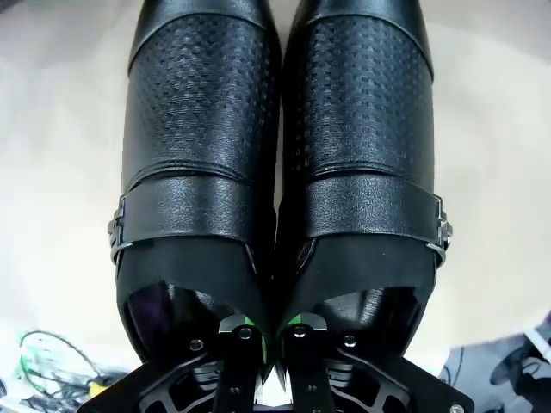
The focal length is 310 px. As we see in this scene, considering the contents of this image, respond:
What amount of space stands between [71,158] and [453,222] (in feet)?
1.143

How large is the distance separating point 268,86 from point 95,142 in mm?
178

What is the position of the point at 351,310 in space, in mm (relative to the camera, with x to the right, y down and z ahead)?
(29, 38, 113)

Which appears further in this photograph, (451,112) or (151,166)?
(451,112)

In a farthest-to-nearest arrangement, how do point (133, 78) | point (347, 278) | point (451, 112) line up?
point (451, 112) > point (133, 78) > point (347, 278)

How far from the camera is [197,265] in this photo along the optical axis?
0.333ft

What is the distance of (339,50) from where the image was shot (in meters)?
0.119

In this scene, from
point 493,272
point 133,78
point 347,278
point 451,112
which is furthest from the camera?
point 493,272

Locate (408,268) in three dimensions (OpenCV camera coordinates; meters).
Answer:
(0.048, 0.021, 0.105)

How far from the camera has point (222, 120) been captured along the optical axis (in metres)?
0.115

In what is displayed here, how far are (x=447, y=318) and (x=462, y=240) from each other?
0.318 ft

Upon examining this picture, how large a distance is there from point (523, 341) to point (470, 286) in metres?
2.058

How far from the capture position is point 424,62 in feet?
0.420

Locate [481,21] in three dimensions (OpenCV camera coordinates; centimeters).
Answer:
(18.0, -16.5, 19.2)

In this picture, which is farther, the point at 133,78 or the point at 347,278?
the point at 133,78

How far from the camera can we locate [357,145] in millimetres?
114

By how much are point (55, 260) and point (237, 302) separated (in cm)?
26.9

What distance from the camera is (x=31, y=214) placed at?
24.9 centimetres

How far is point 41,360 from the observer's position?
0.490 m

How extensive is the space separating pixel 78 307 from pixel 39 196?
128 millimetres

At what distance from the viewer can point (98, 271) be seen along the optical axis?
27.0 cm

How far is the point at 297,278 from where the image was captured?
0.357 feet
